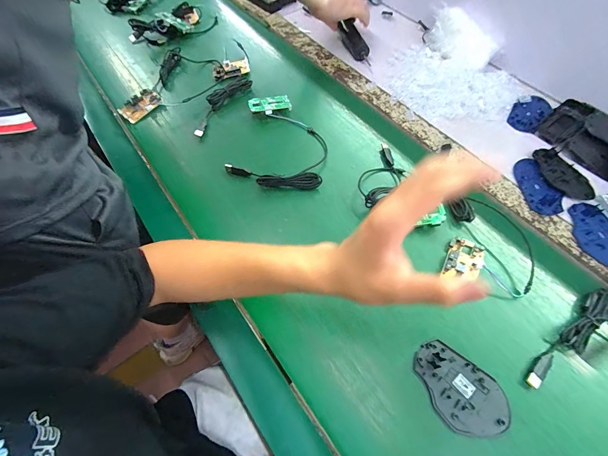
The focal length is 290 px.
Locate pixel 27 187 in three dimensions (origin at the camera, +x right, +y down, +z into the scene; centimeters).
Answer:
(-30.2, -4.4, 32.0)

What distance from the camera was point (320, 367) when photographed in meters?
0.375

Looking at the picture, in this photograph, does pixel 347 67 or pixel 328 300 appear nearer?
pixel 328 300

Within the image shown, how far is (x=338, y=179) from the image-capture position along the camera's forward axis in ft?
1.653

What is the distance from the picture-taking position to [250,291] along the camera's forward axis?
0.319 m

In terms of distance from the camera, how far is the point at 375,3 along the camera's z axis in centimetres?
78.2

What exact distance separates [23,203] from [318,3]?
0.588 meters

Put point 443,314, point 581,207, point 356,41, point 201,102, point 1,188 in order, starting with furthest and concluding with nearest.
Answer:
point 356,41, point 201,102, point 581,207, point 443,314, point 1,188

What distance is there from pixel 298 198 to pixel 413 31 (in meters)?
0.564

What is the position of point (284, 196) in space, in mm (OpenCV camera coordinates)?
(-33, -53, 495)

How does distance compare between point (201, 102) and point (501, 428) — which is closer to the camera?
point (501, 428)

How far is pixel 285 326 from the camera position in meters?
0.395

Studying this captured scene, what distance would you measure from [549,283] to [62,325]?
560mm

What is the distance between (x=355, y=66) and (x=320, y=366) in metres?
0.608

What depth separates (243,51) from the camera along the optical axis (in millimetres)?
668

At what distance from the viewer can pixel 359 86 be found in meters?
0.610

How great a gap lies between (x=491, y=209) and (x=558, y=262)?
11.2cm

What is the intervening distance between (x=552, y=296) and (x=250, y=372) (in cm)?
41.2

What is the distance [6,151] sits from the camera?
316 mm

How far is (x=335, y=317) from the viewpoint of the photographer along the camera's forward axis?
1.294 feet

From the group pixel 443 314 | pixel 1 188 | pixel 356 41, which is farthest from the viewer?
pixel 356 41

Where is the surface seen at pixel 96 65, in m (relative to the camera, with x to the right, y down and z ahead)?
(-0.506, -0.395, 0.714)

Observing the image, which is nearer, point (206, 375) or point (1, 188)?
point (1, 188)
